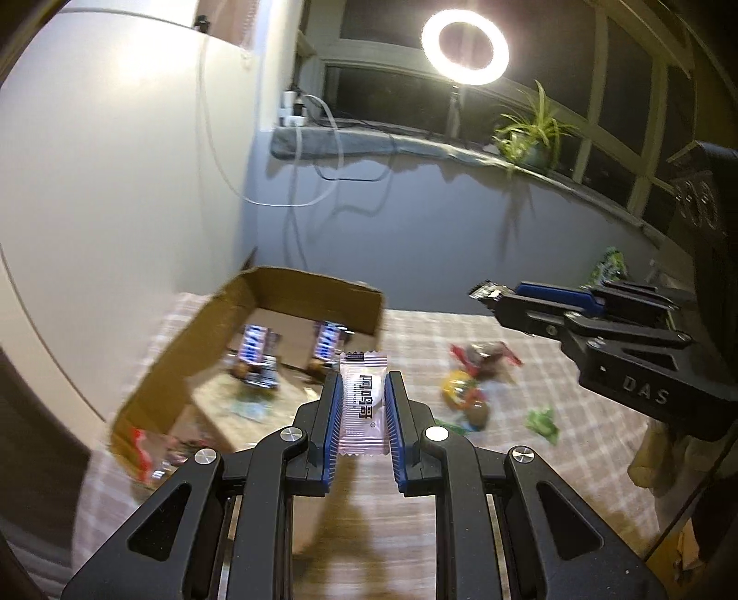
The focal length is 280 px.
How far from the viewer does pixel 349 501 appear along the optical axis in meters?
0.182

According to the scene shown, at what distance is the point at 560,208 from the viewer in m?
0.672

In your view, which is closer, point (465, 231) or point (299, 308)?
point (299, 308)

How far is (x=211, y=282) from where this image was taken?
0.487 metres

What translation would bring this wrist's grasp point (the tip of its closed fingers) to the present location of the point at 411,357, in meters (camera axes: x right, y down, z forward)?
(0.054, 0.024, 0.187)

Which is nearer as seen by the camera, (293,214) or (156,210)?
(156,210)

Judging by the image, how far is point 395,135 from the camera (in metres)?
0.604

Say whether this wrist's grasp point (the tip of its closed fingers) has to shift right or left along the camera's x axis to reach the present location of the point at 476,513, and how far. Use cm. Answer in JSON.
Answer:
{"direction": "right", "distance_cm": 2.5}

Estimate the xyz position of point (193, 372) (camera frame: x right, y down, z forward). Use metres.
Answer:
(-0.164, 0.063, 0.231)

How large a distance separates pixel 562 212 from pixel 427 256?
1.512 feet

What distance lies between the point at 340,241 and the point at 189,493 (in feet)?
2.420

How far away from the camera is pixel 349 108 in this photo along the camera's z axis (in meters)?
1.150

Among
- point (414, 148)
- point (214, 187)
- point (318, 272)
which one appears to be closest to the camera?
point (214, 187)

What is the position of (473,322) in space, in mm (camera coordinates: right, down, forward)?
(156, 23, 384)

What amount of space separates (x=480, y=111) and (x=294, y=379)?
59.09 inches

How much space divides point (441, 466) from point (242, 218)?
665 millimetres

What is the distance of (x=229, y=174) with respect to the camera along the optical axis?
19.06 inches

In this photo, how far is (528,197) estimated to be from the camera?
26.07 inches

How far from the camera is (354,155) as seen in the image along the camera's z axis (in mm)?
613

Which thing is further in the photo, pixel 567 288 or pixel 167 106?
pixel 167 106

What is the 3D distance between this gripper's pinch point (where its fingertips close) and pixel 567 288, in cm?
13.1

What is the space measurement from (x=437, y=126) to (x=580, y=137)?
96.2 cm

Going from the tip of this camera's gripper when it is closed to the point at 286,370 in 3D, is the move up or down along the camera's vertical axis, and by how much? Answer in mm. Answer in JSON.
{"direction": "down", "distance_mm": 30}

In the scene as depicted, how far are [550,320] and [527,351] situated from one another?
278 millimetres

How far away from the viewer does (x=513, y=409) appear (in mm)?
271

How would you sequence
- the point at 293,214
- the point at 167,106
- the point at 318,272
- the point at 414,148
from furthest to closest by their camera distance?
the point at 318,272, the point at 293,214, the point at 414,148, the point at 167,106

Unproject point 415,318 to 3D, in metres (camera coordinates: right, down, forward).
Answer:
(0.069, 0.016, 0.375)
